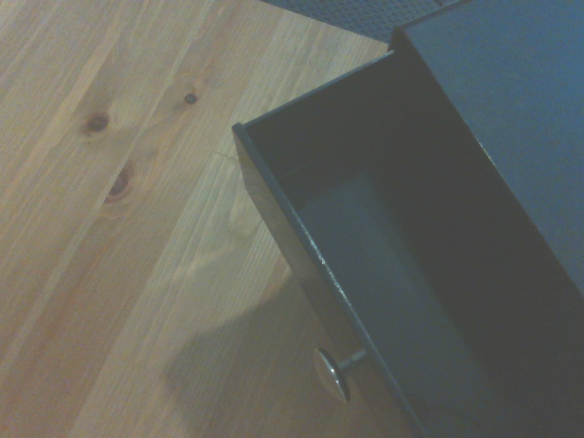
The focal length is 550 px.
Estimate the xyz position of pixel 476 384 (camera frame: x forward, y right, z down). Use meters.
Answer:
(0.240, 0.081, 0.069)

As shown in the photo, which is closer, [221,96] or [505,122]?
[505,122]

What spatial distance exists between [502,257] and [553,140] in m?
0.05

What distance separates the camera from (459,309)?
0.24m

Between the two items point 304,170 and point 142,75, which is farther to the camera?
point 142,75

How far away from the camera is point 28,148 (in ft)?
1.14

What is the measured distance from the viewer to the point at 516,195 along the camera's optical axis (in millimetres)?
164

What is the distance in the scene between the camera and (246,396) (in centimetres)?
29.7

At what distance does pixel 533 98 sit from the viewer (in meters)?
0.17

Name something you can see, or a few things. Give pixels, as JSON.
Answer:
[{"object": "knob", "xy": [331, 372]}]

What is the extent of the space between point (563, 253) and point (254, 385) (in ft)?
0.62

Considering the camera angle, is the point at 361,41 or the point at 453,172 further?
the point at 361,41

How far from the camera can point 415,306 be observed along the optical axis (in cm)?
24.7

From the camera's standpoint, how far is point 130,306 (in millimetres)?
314

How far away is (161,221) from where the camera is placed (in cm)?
33.1

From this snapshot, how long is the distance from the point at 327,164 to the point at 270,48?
147 mm

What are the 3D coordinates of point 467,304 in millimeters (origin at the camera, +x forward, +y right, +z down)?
(244, 78, 35)

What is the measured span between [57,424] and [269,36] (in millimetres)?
269
